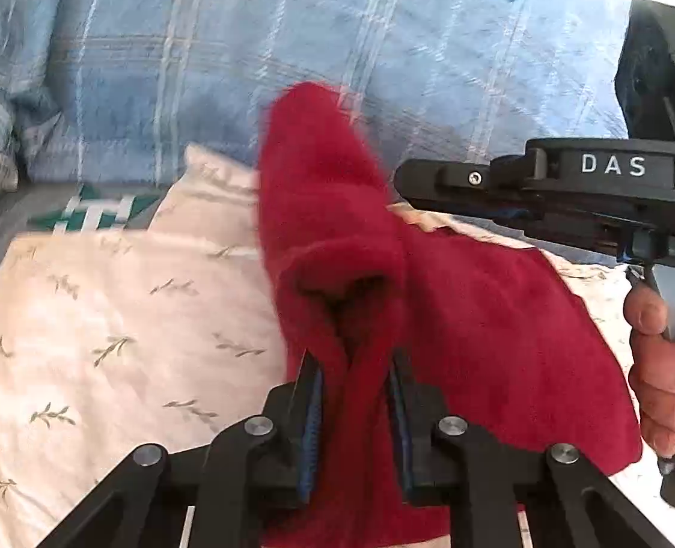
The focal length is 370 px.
[request] The white leaf-print sheet near (103, 322) vs the point at (617, 174): is the first one nearer the camera?
[reply] No.
[request] For the log: distance between the white leaf-print sheet near (103, 322) and the point at (92, 48)? Tell me briefly.
[reply] ~21.3 centimetres
[request] Nearer to camera: the point at (591, 290), or the point at (297, 484)? Tell me briefly.
[reply] Pretty sure it's the point at (297, 484).
[request] depth of the point at (299, 417)
Tell me briefly.
[reply] Roughly 8.6 centimetres.
[request] Can you tell how far the point at (92, 48) is from the camera? Tell me briefly.
[reply] Roughly 20.1 centimetres from the viewpoint.
[request] How much farther from the camera is the point at (199, 93) than the point at (448, 173)? Tell me briefly.
[reply] Close to 11.3 centimetres.
